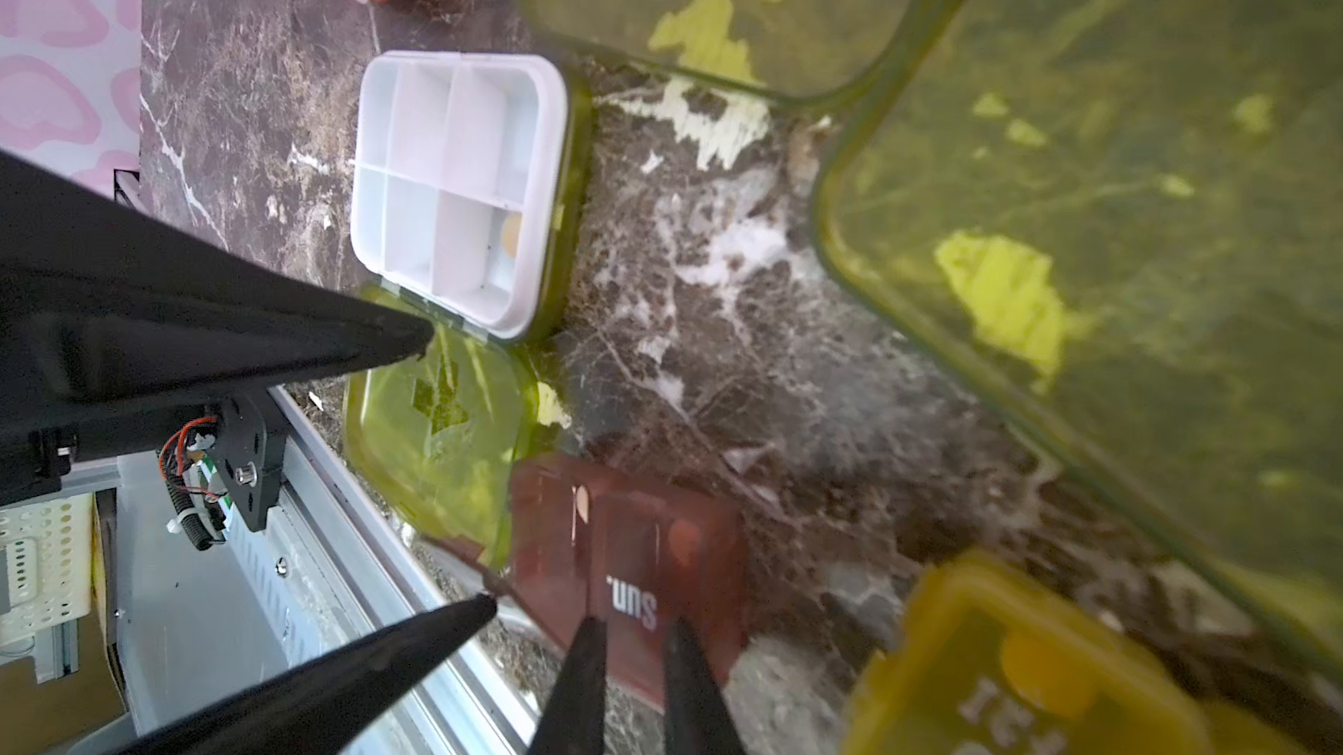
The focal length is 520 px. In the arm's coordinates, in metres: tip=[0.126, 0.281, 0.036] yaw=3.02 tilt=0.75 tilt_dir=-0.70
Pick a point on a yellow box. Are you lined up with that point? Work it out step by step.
Yellow box: at (1018, 709)
Spot straight below the gripper: (657, 625)
Gap right in the picture: about 0.056 m
Gap up in the picture: about 0.010 m (measured parallel to the ground, though from here the point appears below the landing spot)
Picture right, in the arm's axes = (cos(yaw), sin(yaw)) = (cos(3.02), sin(3.02)) = (-0.993, 0.121)
Picture up, in the arm's axes = (-sin(yaw), cos(yaw)) = (-0.121, -0.993)
Move = gap right * picture right + gap up * picture up = 0.056 * (-0.993, 0.121) + 0.010 * (-0.121, -0.993) = (-0.057, -0.003) m
Target = tip + move = (0.126, 0.281) + (-0.057, -0.003) = (0.069, 0.278) m
Length of the move = sqrt((-0.057)^2 + (-0.003)^2) = 0.057 m
Lined up (within 0.02 m)? 0.057 >= 0.02, so no
